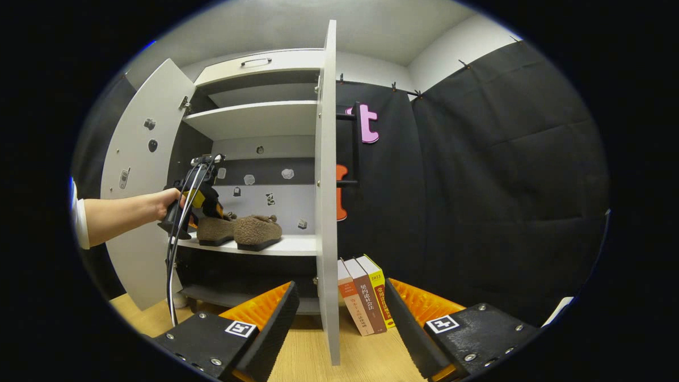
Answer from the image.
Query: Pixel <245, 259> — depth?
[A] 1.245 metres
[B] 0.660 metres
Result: [B] 0.660 metres
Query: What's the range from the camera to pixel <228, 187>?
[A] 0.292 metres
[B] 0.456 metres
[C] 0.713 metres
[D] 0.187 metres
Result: [C] 0.713 metres
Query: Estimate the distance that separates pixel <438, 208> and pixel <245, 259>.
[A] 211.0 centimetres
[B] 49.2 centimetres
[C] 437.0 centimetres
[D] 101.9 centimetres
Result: [D] 101.9 centimetres
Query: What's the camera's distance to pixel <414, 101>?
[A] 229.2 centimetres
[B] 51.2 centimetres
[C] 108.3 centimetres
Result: [C] 108.3 centimetres
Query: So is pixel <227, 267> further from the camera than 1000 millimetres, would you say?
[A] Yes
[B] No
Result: [B] No
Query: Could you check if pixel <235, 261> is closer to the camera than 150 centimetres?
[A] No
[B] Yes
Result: [B] Yes
